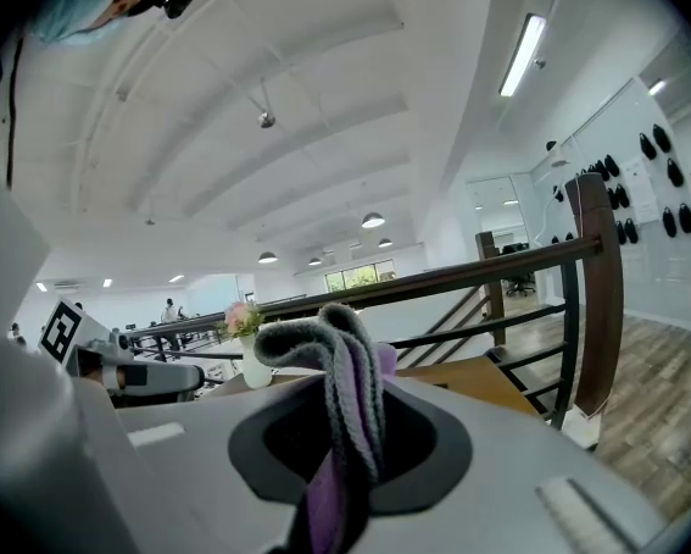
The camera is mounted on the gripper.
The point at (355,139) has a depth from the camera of 3.70 m.
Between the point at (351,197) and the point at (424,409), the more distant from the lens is the point at (351,197).
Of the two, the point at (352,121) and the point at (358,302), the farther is the point at (352,121).
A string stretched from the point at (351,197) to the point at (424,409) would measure 5.95 m.
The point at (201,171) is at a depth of 3.48 m.
